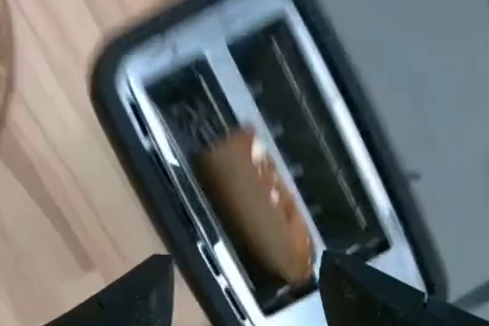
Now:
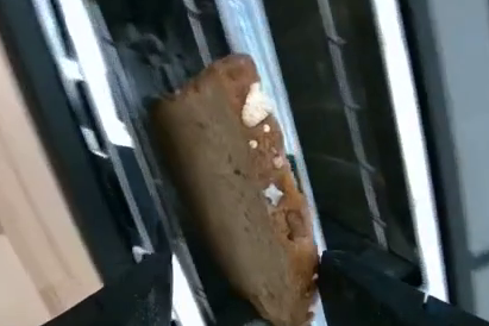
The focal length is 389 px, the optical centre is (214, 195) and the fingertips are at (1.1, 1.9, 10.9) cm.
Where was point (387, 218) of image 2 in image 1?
[359, 202]
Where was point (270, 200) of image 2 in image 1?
[274, 200]
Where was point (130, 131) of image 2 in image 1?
[186, 173]
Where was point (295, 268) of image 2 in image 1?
[294, 237]
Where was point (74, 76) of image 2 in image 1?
[150, 148]
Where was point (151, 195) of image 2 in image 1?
[205, 210]
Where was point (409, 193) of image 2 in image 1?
[366, 183]
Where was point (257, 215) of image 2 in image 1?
[268, 210]
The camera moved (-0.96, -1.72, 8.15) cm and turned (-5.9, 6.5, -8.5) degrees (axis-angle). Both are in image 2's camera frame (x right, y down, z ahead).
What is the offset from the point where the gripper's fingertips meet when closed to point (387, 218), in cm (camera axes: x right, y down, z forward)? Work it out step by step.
In image 1: (359, 202)
Lens distortion: small
Without the rotation = (359, 202) rotated by (5.9, -6.5, 8.5) degrees = (311, 180)
Shift in x = 311 - 387 = -76 px
Pixels from centre = 311 - 214 = 97 px
Depth = (focal length * move right - pixels from centre * move ahead) / shift = (389 * (-0.96) - 97 * 8.15) / (-76) = (-373.44 - 790.55) / (-76) = -1163.99 / (-76) = 15.3 cm
Right of the camera = (x - centre x) * depth / focal length = (387 - 214) * 15.3 / 389 = 6.8 cm
Down from the camera = (y - centre y) * depth / focal length = (218 - 195) * 15.3 / 389 = 0.9 cm
Offset = (right, down, depth) - fingertips = (6.8, 0.9, 15.3) - (1.1, 1.9, 10.9) = (5.7, -1.0, 4.4) cm
Is that point where the fingertips would close? no
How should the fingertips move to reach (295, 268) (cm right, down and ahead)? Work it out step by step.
In image 1: (294, 237)
Lens distortion: small
Without the rotation = (294, 237) rotated by (5.9, -6.5, 8.5) degrees = (245, 204)
Shift in y = 204 - 268 = -64 px
Pixels from centre = 204 - 195 = 9 px
Depth = (focal length * move down - pixels from centre * move ahead) / shift = (389 * (-1.72) - 9 * 8.15) / (-64) = (-669.08 - 73.35) / (-64) = -742.43 / (-64) = 11.6 cm
Right of the camera = (x - centre x) * depth / focal length = (295 - 214) * 11.6 / 389 = 2.4 cm
Down from the camera = (y - centre y) * depth / focal length = (268 - 195) * 11.6 / 389 = 2.2 cm
Offset = (right, down, depth) - fingertips = (2.4, 2.2, 11.6) - (1.1, 1.9, 10.9) = (1.3, 0.3, 0.7) cm
Is that point where the fingertips would close? maybe
